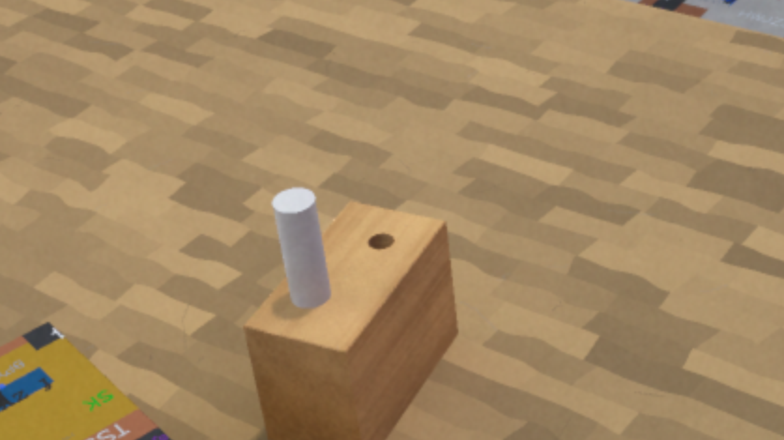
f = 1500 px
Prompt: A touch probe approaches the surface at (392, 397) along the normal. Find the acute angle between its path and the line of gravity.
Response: 90 degrees

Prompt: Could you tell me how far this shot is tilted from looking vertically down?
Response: 54 degrees

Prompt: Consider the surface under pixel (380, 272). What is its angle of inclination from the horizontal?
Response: 0 degrees

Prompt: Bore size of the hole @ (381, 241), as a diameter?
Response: 0.4 inches

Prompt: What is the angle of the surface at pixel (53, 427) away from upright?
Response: 90 degrees

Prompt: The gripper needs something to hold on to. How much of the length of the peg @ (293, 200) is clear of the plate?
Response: 1.7 inches

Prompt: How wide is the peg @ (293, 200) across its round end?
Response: 0.6 inches

